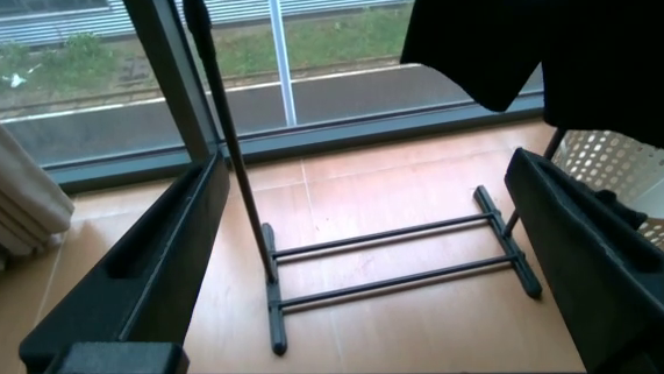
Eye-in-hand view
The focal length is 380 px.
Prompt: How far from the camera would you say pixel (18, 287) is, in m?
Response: Approx. 1.113 m.

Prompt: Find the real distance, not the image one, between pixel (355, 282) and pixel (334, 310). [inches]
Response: Approx. 4.2 in.

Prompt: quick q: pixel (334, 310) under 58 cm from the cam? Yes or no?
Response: No.

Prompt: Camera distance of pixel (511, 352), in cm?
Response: Approx. 103.9 cm.

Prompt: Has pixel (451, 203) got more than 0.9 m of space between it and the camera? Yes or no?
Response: Yes.

